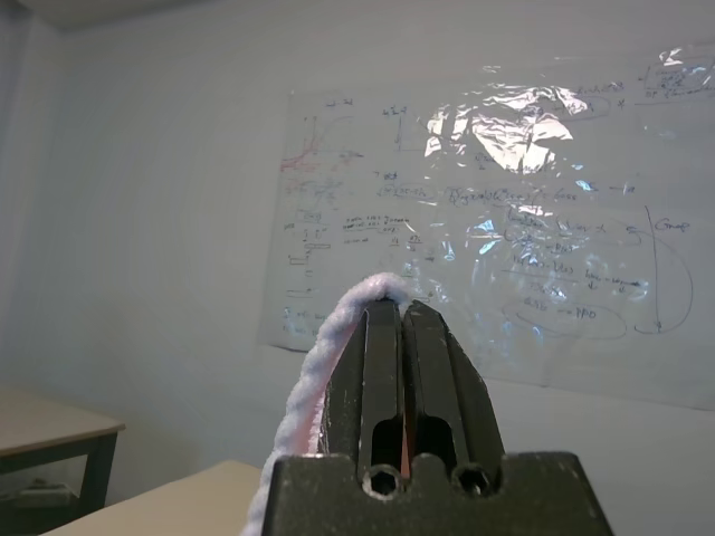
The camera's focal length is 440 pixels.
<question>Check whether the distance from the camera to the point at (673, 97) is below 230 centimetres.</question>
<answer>yes</answer>
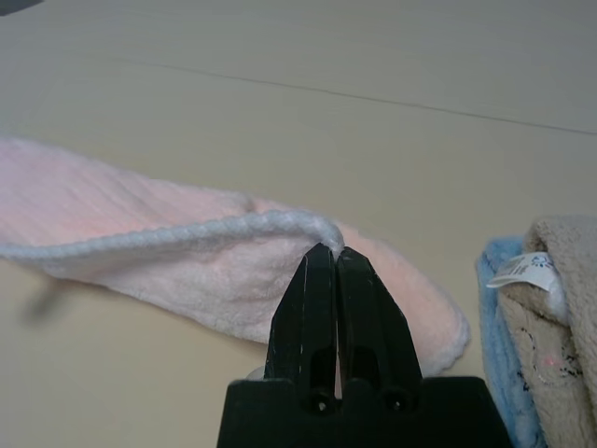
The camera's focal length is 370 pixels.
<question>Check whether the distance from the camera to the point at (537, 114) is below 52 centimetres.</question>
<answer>yes</answer>
